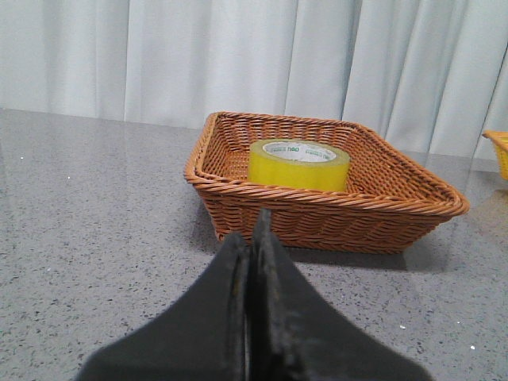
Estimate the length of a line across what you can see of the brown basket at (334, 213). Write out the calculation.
True size ≈ 23.9 cm
Edge pixels: (184, 172), (465, 197)
Size in pixels = √((465 − 184)² + (197 − 172)²) = 282 px
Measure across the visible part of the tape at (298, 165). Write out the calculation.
True size ≈ 10.6 cm
Edge pixels: (248, 158), (347, 170)
Size in pixels = √((347 − 248)² + (170 − 158)²) = 100 px
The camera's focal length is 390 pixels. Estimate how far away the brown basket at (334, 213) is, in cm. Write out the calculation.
Distance from the camera = focal length × true size / size in pixels = 390 × 23.9 / 282 = 33.1 cm
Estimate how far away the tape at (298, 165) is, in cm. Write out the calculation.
Distance from the camera = focal length × true size / size in pixels = 390 × 10.6 / 100 = 41.3 cm
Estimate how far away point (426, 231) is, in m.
0.332
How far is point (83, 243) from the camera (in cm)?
32.7
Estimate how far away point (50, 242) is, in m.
0.323
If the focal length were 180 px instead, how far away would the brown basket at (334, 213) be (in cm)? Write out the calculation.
Distance from the camera = focal length × true size / size in pixels = 180 × 23.9 / 282 = 15.3 cm
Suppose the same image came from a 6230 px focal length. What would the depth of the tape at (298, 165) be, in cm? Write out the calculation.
Distance from the camera = focal length × true size / size in pixels = 6230 × 10.6 / 100 = 660.4 cm
